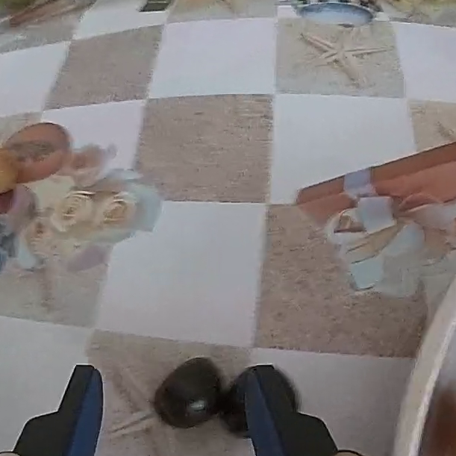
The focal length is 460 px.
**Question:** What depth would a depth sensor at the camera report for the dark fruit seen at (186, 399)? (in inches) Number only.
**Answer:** 5.7

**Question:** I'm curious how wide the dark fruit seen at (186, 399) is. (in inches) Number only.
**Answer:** 1.0

